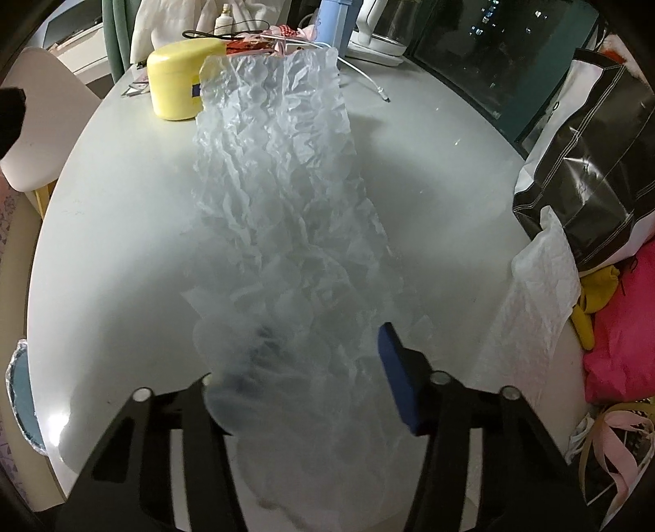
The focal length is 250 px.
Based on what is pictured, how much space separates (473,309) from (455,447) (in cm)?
14.8

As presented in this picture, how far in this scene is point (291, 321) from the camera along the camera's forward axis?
13.2 centimetres

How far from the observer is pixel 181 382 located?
0.337ft

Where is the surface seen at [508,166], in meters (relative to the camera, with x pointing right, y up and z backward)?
(0.333, 0.188, -0.336)

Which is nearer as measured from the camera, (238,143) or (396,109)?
(238,143)

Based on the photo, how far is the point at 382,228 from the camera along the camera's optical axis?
0.179 meters

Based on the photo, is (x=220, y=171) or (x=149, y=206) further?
(x=220, y=171)

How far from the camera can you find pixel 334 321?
0.453ft

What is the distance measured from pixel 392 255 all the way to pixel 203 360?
135 mm

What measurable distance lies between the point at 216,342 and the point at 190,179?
121mm

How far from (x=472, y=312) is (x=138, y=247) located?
9.43 inches

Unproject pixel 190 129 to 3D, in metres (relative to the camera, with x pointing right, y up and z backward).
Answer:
(-0.128, 0.134, -0.186)

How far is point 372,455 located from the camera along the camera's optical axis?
107 millimetres

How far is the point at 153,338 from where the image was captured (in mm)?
108

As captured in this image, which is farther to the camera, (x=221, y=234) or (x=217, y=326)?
(x=221, y=234)

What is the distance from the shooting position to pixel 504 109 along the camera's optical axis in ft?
1.321

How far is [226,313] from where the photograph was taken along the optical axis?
12.6cm

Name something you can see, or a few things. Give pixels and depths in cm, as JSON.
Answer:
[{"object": "white round table", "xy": [123, 244], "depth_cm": 12.4}]
